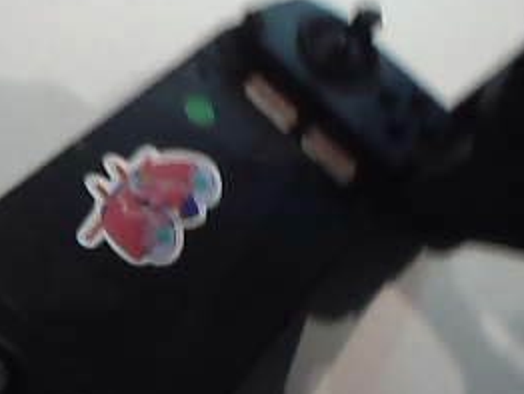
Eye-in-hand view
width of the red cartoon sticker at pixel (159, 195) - 33 millimetres.
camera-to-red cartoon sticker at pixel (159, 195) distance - 257 millimetres.
